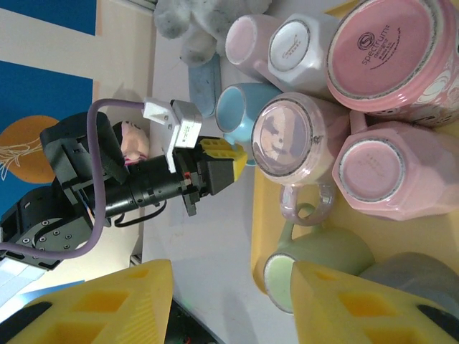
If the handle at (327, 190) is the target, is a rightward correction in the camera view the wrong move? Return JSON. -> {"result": "no"}
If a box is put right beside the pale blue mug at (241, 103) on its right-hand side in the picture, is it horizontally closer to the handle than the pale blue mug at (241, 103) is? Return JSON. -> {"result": "yes"}
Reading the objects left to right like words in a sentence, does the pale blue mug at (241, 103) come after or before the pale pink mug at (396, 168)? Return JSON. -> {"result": "before"}
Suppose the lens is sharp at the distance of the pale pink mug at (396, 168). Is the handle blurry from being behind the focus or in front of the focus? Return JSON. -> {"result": "behind the focus"}
